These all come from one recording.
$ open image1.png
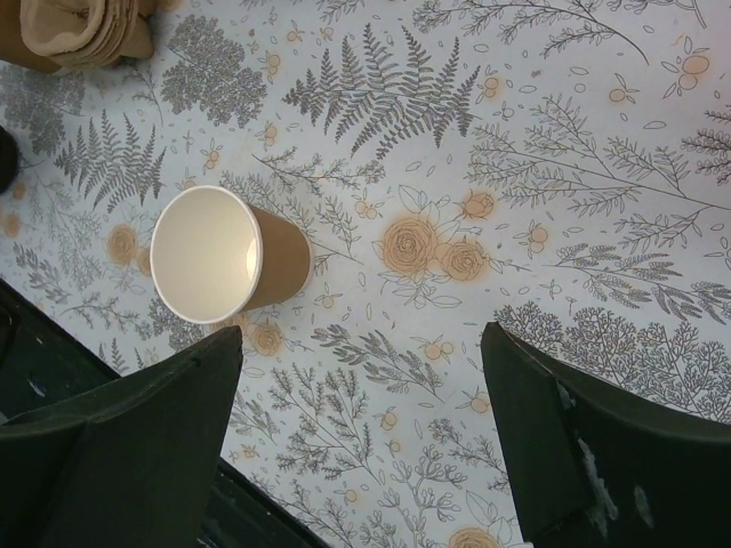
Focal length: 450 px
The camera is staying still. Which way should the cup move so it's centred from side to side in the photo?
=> Right
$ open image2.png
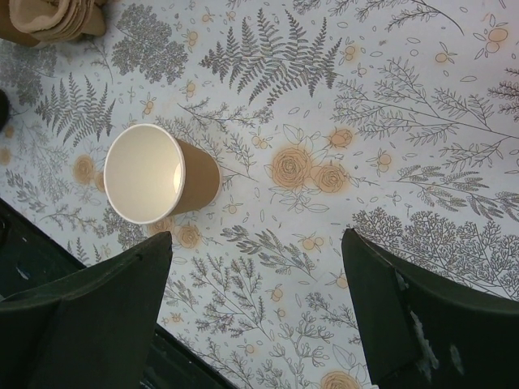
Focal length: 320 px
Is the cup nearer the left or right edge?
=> Left
